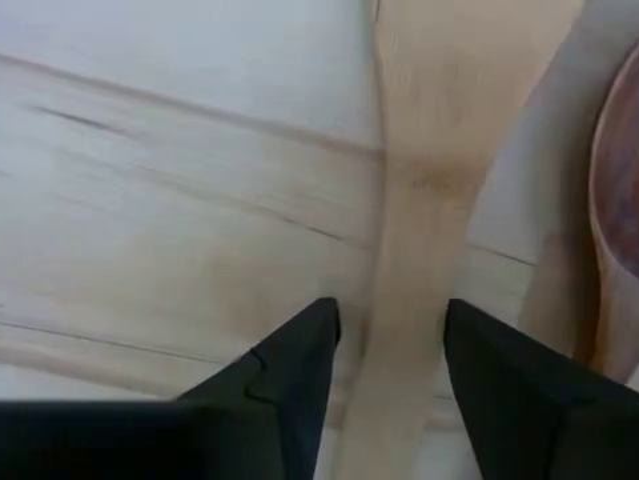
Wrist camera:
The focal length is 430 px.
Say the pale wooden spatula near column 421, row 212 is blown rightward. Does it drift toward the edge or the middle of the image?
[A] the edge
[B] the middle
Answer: A
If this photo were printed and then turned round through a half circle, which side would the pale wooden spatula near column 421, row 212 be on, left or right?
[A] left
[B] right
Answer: A
